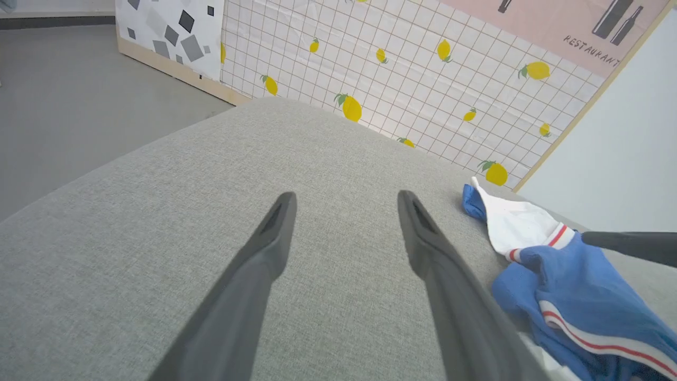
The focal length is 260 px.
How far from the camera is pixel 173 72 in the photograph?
109.6 cm

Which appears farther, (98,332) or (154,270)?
(154,270)

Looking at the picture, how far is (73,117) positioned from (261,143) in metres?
0.873

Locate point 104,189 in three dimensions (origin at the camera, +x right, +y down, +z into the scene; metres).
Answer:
(-0.202, 0.009, 0.216)

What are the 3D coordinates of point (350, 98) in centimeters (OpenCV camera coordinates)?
(4.7, -29.8, 94.2)

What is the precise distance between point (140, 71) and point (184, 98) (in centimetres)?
27.9

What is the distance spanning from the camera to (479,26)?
0.735 m

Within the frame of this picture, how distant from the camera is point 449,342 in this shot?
6.0 cm

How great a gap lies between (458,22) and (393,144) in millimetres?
562

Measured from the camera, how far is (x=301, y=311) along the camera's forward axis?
17.7cm

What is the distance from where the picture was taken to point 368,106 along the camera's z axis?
938mm

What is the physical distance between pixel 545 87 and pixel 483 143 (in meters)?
0.235

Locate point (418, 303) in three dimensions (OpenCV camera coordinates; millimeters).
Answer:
(64, 99, 204)

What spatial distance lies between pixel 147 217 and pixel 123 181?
0.057 metres

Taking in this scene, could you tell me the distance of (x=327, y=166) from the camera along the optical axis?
316mm

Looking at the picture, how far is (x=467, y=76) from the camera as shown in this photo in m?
0.805

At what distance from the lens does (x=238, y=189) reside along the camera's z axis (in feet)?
0.812

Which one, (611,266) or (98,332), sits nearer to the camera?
(98,332)

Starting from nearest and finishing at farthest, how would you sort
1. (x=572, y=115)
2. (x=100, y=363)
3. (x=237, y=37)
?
(x=100, y=363)
(x=572, y=115)
(x=237, y=37)

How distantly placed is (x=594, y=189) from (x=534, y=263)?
103.7cm

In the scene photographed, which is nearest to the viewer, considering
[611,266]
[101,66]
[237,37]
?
[611,266]

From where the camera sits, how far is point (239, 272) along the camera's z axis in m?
0.071

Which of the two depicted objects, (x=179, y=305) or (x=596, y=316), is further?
(x=596, y=316)
